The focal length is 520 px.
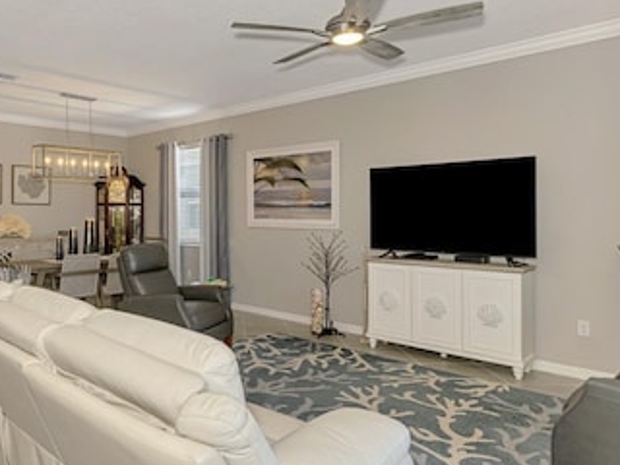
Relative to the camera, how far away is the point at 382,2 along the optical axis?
11.3ft

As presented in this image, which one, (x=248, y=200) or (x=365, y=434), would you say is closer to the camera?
(x=365, y=434)

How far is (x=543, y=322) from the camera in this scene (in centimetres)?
467

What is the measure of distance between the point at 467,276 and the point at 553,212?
819 mm

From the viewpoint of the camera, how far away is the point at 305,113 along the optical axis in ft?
19.6

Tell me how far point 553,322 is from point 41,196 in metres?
6.44

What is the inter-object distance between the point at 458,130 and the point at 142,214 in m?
4.94

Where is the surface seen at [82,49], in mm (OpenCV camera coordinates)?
(-1897, -1524, 4056)

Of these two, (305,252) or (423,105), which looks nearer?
(423,105)

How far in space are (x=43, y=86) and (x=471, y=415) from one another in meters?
4.96

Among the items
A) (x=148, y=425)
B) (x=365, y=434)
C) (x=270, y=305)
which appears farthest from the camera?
(x=270, y=305)

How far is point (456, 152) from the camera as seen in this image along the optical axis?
16.4 ft

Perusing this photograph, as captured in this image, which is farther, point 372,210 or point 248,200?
point 248,200

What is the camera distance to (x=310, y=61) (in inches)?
187

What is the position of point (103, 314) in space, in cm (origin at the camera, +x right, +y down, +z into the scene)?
(-71, 28, 170)

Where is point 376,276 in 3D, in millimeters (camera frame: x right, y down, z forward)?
(571, 398, 5068)

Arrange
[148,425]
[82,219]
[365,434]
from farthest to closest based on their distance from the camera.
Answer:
[82,219] > [365,434] > [148,425]

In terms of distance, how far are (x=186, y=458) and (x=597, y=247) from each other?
4.09m

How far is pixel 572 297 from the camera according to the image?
14.8 feet

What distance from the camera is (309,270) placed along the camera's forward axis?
6.08 meters

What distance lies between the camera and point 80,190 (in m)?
7.60

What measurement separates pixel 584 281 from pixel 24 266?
555cm

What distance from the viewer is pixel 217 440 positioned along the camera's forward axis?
1115mm
